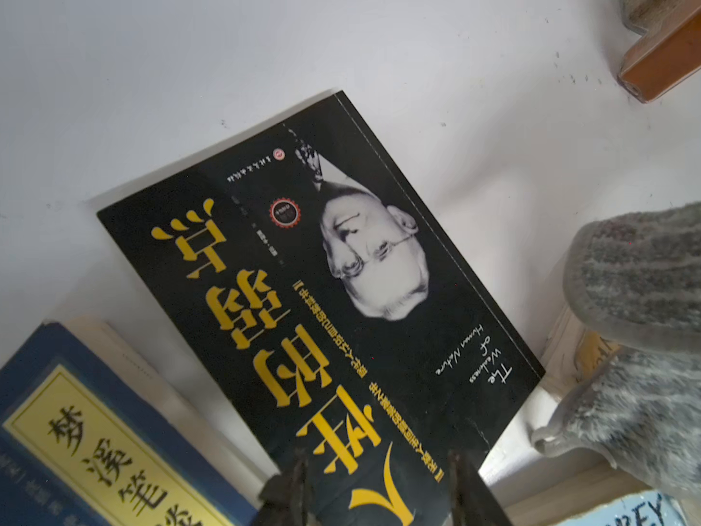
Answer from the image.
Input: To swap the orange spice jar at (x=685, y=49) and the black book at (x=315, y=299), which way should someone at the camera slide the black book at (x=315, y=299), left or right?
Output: right
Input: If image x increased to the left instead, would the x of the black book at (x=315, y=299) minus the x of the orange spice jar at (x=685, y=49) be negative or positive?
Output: positive
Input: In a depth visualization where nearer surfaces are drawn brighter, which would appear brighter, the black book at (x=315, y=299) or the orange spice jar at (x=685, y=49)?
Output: the black book
